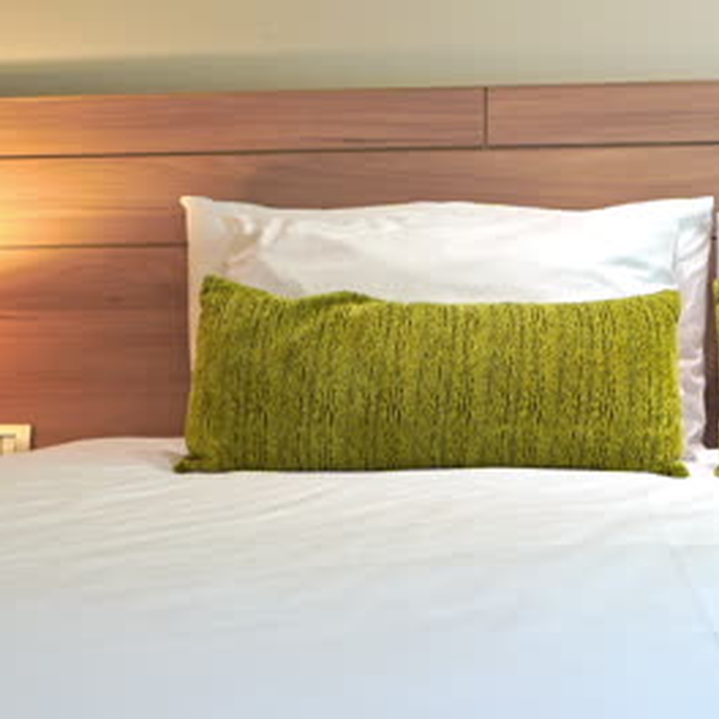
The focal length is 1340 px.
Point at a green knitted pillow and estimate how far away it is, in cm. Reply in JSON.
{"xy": [434, 382], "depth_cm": 161.8}
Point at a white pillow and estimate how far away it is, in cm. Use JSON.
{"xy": [467, 257], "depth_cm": 187.6}
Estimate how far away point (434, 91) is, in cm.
215.8
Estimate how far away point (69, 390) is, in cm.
219.8
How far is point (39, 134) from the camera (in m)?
2.207
